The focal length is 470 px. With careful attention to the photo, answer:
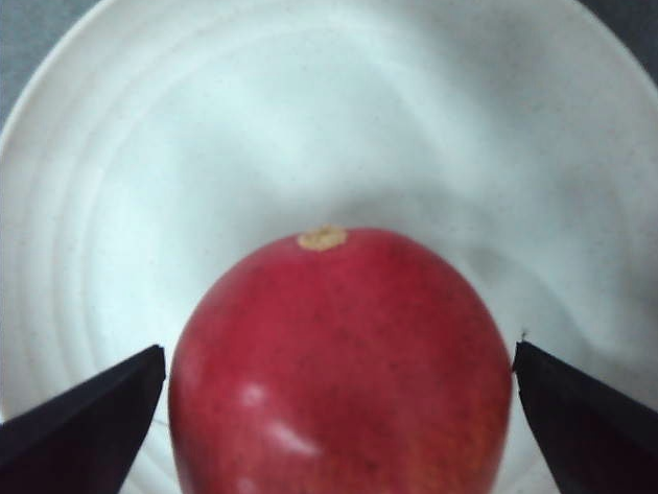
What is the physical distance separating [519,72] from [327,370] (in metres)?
0.11

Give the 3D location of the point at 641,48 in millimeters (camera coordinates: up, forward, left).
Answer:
(56, 131, -88)

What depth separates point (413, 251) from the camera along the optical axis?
0.337 feet

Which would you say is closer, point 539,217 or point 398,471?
point 398,471

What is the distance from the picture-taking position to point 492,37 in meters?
0.14

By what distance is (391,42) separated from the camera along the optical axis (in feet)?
0.46

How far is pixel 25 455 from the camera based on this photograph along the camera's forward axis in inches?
2.95

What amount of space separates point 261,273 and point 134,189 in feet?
0.28

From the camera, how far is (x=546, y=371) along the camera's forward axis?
10.3 cm

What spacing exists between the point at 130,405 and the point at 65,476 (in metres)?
0.02

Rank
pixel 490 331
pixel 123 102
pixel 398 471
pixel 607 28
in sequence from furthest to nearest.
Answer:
1. pixel 123 102
2. pixel 607 28
3. pixel 490 331
4. pixel 398 471

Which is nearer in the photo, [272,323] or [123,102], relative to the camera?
[272,323]

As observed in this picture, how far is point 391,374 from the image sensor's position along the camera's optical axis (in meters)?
0.08

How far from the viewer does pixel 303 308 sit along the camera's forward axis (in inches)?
3.49

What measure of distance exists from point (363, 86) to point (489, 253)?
64 mm

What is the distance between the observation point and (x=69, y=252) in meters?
0.16

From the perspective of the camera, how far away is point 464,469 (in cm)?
8.3

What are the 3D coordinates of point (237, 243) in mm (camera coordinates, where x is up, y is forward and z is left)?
(1, 156, 30)

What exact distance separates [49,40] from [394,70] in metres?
0.11

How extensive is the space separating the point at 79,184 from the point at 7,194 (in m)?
0.02

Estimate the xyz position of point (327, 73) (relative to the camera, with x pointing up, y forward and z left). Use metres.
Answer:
(0.053, 0.145, 0.000)

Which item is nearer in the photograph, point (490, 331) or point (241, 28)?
point (490, 331)

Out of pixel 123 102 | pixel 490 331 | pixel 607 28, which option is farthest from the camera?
pixel 123 102
